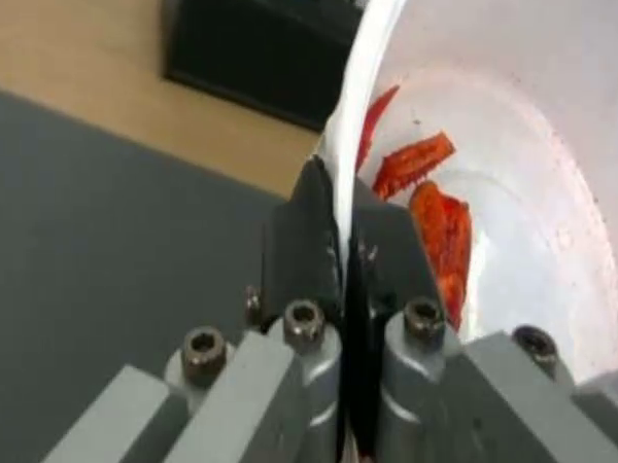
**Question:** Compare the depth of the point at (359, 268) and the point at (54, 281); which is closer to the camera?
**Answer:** The point at (359, 268).

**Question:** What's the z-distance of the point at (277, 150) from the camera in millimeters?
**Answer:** Approx. 487 mm.

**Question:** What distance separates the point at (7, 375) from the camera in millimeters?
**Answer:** Approx. 248 mm.

